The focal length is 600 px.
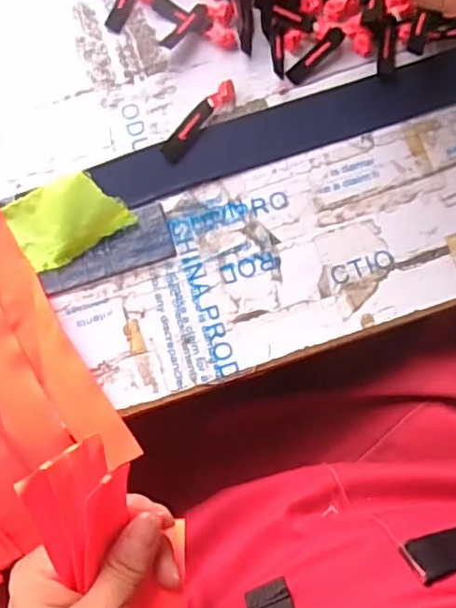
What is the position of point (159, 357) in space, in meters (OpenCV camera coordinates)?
(-0.045, 0.035, 0.390)

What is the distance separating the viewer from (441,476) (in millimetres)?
389

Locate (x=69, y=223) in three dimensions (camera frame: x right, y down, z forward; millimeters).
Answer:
(-103, -52, 389)

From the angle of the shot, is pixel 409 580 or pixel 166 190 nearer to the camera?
pixel 409 580

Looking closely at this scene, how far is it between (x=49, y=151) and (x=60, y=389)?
0.547 ft

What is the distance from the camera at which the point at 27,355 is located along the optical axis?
1.250 ft

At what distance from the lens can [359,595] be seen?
31.5 centimetres

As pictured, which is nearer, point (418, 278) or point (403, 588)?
point (403, 588)

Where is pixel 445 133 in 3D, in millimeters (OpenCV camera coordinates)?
(148, -116, 429)

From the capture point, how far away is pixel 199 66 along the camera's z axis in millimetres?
435

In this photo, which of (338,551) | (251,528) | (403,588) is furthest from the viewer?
(251,528)

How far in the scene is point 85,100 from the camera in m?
0.428

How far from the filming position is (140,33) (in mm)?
438

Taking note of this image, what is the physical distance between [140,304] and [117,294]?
0.017 m

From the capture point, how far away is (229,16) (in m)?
0.436

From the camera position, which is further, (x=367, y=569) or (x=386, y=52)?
(x=386, y=52)

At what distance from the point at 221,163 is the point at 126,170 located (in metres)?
0.066

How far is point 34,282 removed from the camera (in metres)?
0.395

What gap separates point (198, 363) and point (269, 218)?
0.109 meters

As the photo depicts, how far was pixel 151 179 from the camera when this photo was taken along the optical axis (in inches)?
16.32

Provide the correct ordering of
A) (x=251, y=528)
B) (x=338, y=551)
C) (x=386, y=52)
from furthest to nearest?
(x=386, y=52)
(x=251, y=528)
(x=338, y=551)

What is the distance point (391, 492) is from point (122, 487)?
0.594 ft

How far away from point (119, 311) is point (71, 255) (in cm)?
4.9
